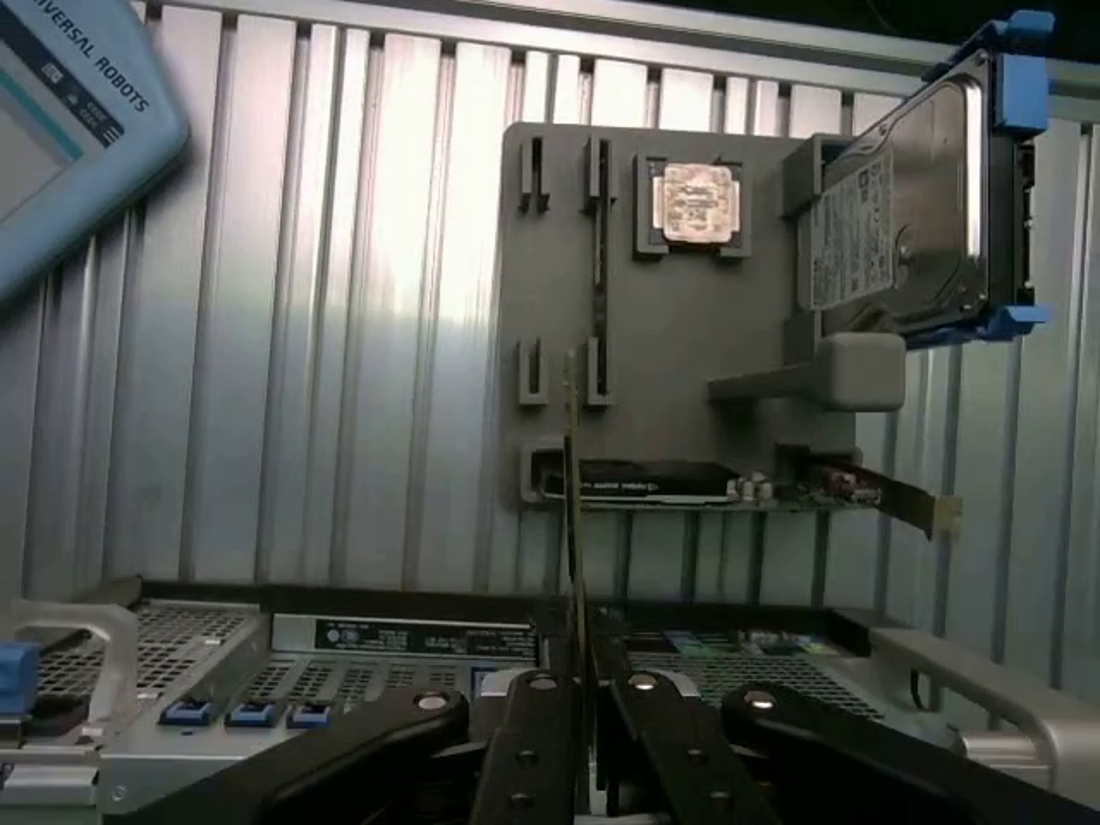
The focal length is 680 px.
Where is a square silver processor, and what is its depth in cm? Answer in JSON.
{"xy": [696, 198], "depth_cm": 36.7}
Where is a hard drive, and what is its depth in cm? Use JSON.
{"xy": [915, 231], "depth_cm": 27.6}
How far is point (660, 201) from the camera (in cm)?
36.7
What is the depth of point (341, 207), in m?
0.371
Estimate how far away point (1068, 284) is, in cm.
41.9
